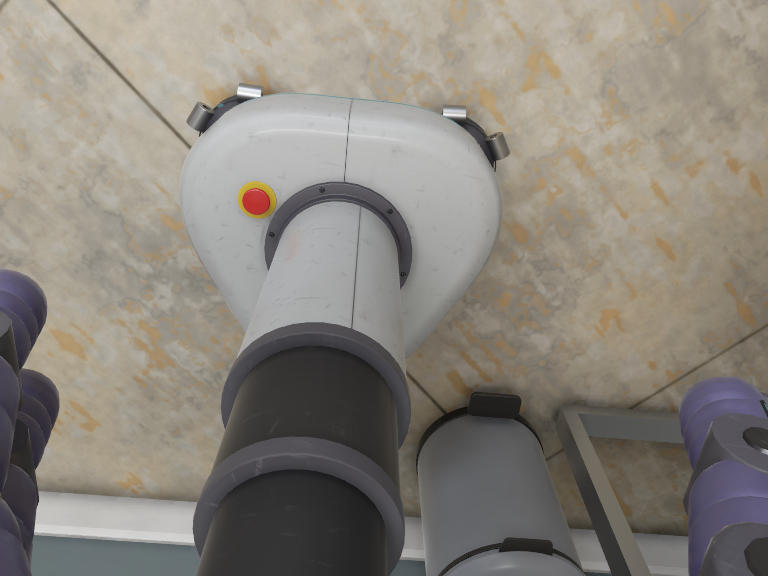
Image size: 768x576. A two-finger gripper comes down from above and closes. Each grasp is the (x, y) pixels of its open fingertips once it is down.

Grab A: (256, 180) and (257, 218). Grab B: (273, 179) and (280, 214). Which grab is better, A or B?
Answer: A

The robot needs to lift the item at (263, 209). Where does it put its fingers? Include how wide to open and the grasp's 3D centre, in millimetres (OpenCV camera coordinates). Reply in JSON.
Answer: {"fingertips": [[254, 177], [259, 220]], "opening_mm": 54, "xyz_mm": [-155, -108, 815]}

